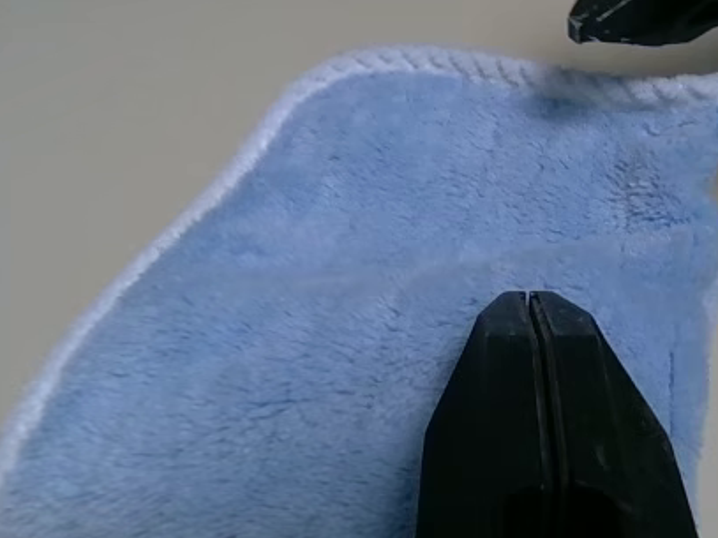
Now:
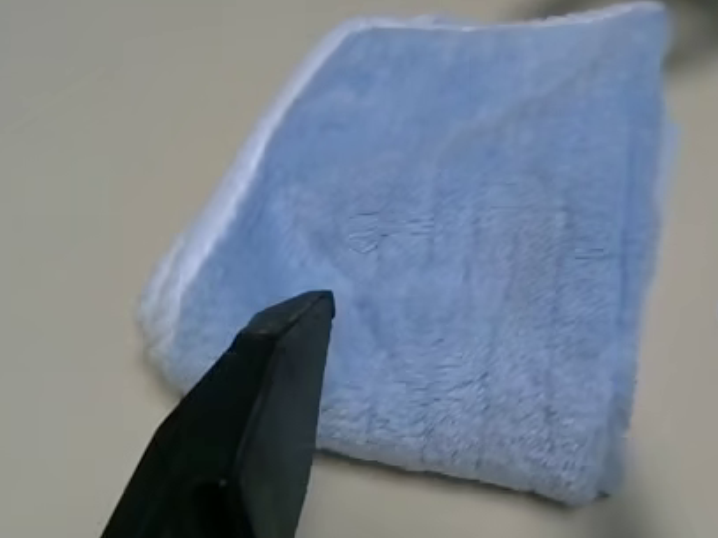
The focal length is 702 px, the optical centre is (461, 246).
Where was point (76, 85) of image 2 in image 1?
[64, 160]
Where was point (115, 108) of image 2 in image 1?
[102, 193]
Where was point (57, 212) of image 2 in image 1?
[15, 327]
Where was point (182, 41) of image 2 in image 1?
[188, 112]
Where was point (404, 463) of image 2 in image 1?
out of view
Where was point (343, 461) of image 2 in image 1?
out of view
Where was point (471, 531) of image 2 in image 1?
out of view
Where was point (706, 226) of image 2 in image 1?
out of view
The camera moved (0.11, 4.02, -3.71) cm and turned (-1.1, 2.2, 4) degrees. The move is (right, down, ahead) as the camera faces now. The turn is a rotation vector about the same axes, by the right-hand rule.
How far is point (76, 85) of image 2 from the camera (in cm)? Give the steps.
Match in image 1: (64, 160)
Lens distortion: small
With the camera's turn undone = (64, 160) rotated by (1.1, -2.2, -4) degrees = (21, 174)
Parallax in y = 174 - 85 = 89 px
Pixels from centre = 174 - 246 = -72 px
Depth = (focal length * move down - pixels from centre * move ahead) / parallax = (702 * 4.02 - (-72) * (-3.71)) / 89 = (2822.04 - 267.12) / 89 = 2554.92 / 89 = 28.7 cm
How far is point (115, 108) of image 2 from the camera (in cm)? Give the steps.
Match in image 1: (102, 193)
Lens distortion: small
With the camera's turn undone = (102, 193) rotated by (1.1, -2.2, -4) degrees = (63, 205)
Parallax in y = 205 - 108 = 97 px
Pixels from centre = 205 - 246 = -41 px
Depth = (focal length * move down - pixels from centre * move ahead) / parallax = (702 * 4.02 - (-41) * (-3.71)) / 97 = (2822.04 - 152.11) / 97 = 2669.93 / 97 = 27.5 cm
